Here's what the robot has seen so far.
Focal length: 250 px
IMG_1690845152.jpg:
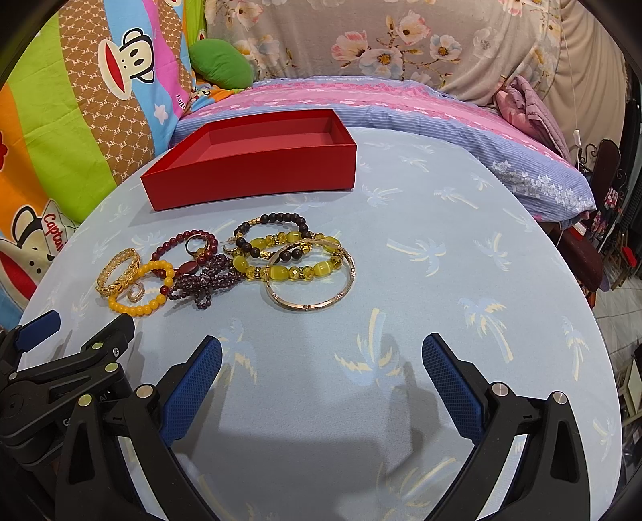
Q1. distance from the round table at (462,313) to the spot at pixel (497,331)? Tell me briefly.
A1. Around 3.1 cm.

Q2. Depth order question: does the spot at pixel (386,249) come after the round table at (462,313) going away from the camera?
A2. yes

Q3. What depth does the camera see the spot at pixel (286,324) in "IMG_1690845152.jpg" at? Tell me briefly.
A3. The depth is 15.0 cm.

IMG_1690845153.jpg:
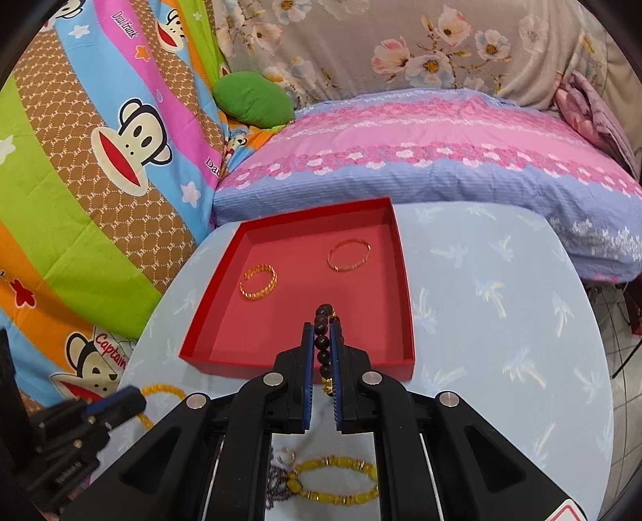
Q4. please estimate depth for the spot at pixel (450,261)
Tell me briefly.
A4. Around 28.4 cm.

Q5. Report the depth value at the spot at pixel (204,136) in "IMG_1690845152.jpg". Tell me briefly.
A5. The depth is 36.8 cm.

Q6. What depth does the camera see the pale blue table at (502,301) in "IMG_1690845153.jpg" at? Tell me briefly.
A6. Approximately 22.4 cm.

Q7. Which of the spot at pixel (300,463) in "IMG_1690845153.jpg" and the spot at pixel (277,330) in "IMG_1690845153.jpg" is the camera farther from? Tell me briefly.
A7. The spot at pixel (277,330) in "IMG_1690845153.jpg" sits farther back.

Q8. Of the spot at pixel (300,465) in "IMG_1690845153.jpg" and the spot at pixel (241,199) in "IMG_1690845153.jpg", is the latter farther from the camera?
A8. yes

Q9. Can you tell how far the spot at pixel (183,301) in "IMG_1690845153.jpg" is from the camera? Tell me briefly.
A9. Roughly 37.3 cm.

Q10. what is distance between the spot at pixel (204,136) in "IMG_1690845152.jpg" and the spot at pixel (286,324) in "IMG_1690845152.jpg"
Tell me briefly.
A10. Just about 40.2 cm.

